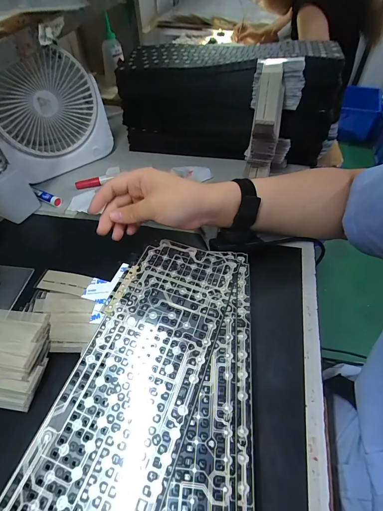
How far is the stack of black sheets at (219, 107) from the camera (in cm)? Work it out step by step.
Endpoints: (117, 87), (341, 82)
Physical size ≈ 41.4 cm
Size in the image = sqrt((341 - 117)^2 + (87 - 82)^2) = 224 px
Focal length ≈ 280 px
Depth = focal length * physical size / size in the image = 280 * 41.4 / 224 = 51.8 cm
